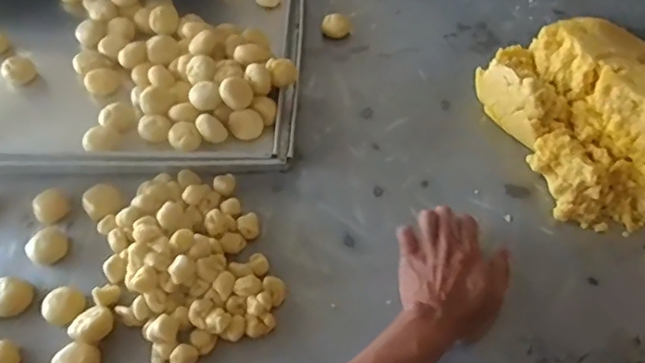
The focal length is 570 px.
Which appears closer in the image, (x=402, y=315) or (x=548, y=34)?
(x=402, y=315)

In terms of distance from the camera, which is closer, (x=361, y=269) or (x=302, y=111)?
(x=361, y=269)

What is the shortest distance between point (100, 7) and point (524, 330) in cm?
68.5

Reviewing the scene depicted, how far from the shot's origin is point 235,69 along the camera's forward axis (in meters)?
0.71

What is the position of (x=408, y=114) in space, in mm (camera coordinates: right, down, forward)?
(108, -84, 705)

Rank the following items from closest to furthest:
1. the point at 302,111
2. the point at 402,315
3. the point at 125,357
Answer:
1. the point at 402,315
2. the point at 125,357
3. the point at 302,111

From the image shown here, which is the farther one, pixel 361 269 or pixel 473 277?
pixel 361 269

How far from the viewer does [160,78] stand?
71.8 centimetres

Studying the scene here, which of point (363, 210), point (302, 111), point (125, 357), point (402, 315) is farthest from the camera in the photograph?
point (302, 111)

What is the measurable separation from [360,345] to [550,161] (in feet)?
0.94

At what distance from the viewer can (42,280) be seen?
0.62 meters

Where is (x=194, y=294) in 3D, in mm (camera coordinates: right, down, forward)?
(-126, 112, 568)

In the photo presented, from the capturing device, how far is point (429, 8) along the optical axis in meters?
0.81

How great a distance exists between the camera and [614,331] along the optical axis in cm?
52.3

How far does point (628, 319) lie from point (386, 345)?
255mm

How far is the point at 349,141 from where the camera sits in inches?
27.04

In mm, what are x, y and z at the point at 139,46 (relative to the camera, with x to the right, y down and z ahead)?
(-238, -176, 750)

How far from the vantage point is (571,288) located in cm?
55.1

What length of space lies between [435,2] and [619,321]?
501 millimetres

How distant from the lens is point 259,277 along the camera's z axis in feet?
1.91

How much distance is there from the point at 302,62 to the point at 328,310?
1.203 feet

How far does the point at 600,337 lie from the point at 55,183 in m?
0.61

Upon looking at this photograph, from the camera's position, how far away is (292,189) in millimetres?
654
